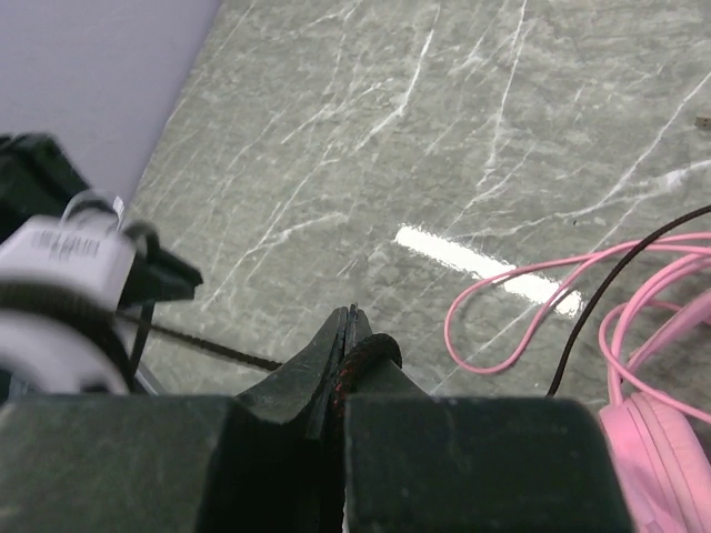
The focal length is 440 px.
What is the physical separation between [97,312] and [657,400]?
0.275 metres

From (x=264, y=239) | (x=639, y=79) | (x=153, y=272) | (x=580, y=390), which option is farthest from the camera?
(x=264, y=239)

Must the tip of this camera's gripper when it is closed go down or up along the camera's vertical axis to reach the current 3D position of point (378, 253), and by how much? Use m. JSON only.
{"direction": "up", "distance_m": 0.029}

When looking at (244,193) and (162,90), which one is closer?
(244,193)

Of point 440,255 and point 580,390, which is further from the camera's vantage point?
point 440,255

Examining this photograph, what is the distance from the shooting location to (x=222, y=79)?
687mm

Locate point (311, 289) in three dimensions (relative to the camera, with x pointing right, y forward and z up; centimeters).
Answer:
(-5.8, 48.4, -2.8)

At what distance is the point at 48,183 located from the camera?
244 millimetres

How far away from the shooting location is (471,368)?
0.355 m

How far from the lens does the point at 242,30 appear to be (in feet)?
2.261

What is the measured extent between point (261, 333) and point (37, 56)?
521mm

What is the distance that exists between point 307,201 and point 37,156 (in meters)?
0.304

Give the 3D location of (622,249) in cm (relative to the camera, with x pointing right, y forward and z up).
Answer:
(18.2, 30.4, 1.0)

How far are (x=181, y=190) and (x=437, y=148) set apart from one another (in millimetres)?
431

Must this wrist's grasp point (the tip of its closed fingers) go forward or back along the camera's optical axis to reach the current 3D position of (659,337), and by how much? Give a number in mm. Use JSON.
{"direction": "forward", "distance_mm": 104}

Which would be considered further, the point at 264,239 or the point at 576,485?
the point at 264,239

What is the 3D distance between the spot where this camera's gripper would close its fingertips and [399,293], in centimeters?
27.5

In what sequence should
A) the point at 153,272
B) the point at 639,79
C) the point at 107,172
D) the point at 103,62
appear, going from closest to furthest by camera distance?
the point at 153,272
the point at 639,79
the point at 103,62
the point at 107,172

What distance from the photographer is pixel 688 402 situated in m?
0.284

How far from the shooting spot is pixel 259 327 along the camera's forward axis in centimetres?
51.6

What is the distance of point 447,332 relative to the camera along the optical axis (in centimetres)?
37.6

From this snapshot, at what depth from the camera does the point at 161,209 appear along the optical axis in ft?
2.291

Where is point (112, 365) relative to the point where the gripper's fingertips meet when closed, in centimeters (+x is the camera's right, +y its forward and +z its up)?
(-8.6, 0.8, -1.9)

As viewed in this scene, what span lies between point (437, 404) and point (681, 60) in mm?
418

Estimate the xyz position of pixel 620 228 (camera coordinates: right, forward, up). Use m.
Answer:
(0.195, 0.329, 0.027)

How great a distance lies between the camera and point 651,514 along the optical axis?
20.0 cm

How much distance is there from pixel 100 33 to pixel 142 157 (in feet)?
0.636
